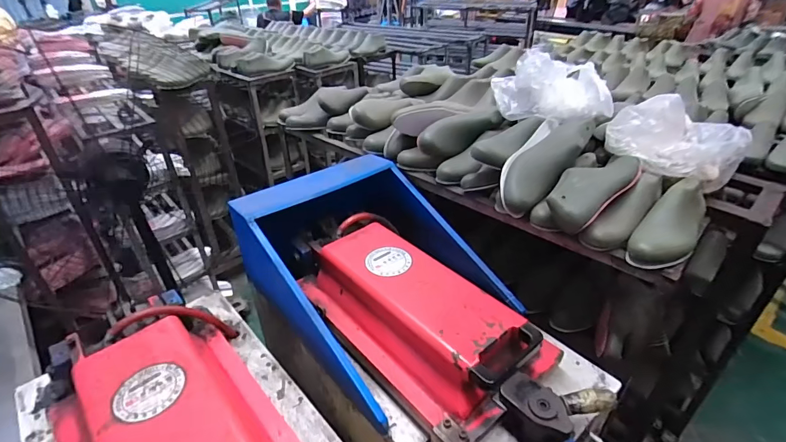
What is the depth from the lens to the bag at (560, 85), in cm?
96.2
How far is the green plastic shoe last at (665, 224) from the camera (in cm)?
76.1
